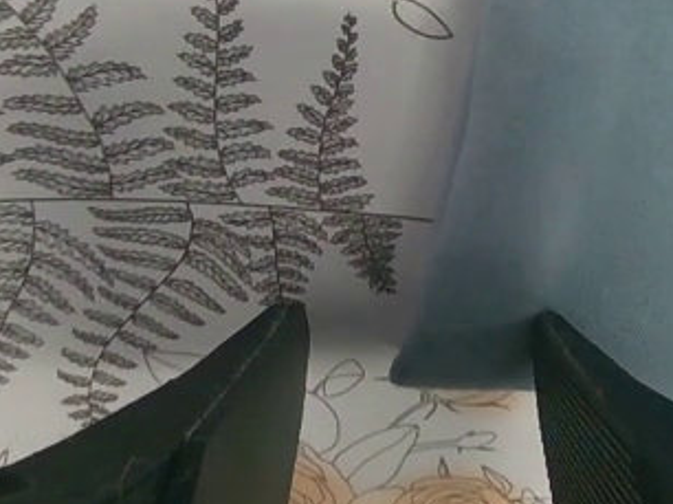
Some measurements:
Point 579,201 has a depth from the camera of 13.6 cm.
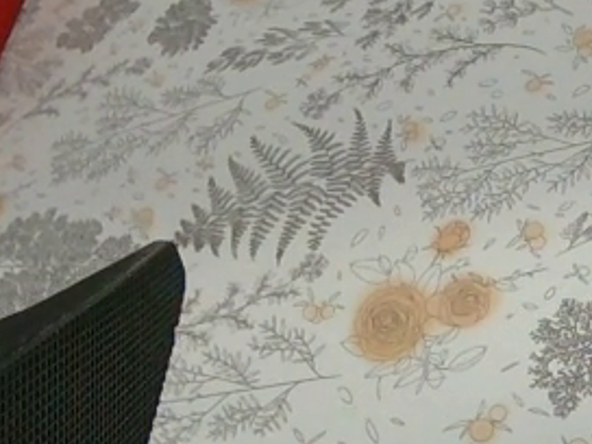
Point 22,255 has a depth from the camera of 60.2 cm.
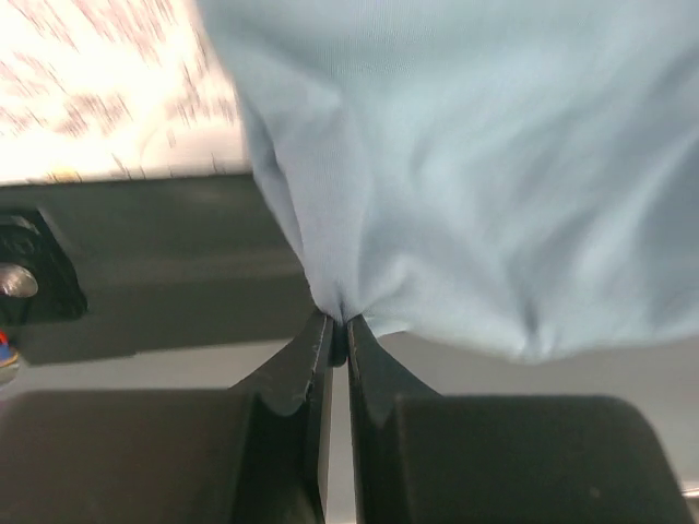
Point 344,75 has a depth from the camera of 16.2 cm.
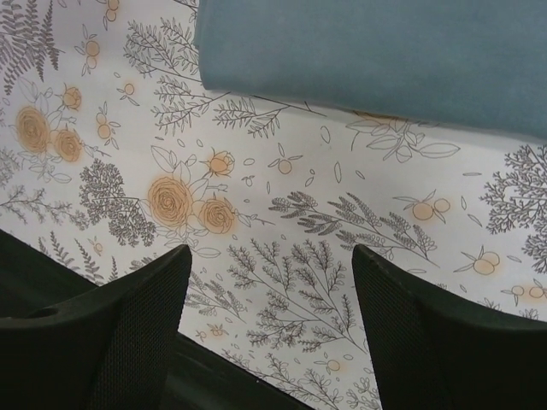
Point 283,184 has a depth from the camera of 22.4 cm.
